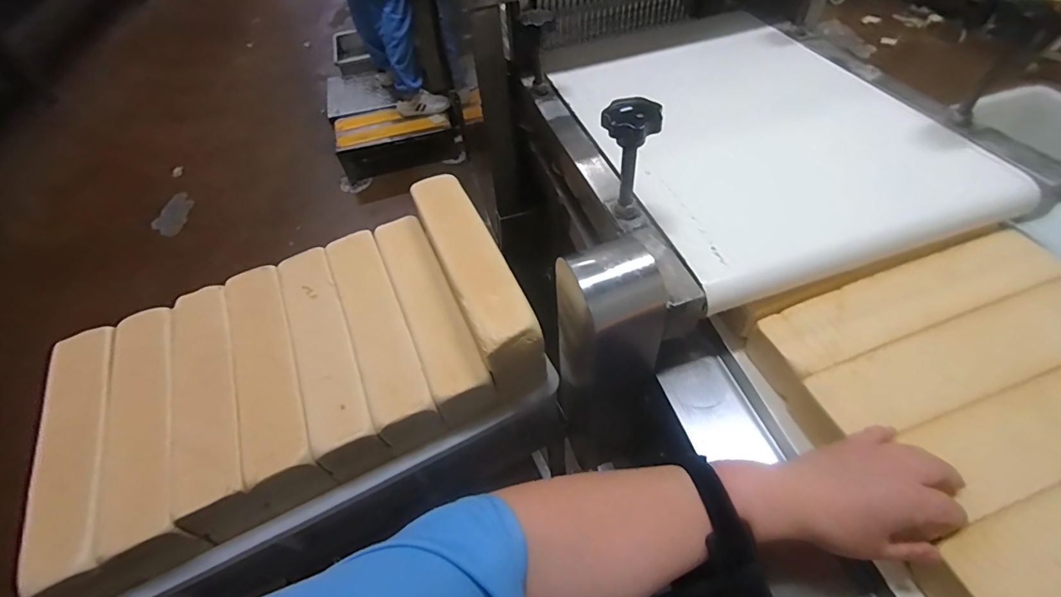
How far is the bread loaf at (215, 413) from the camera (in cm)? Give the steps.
Edge pixels: (182, 296), (218, 542)
True span ≈ 33.9 cm
Span in the image = √((218 − 182)² + (542 − 296)²) = 249 px
Focal length ≈ 460 px
Depth = focal length × true span ÷ span in the image = 460 × 33.9 ÷ 249 = 62.6 cm
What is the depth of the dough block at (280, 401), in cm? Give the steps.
Edge pixels: (232, 277), (292, 495)
True span ≈ 31.7 cm
Span in the image = √((292 − 232)² + (495 − 277)²) = 226 px
Depth = focal length × true span ÷ span in the image = 460 × 31.7 ÷ 226 = 64.5 cm
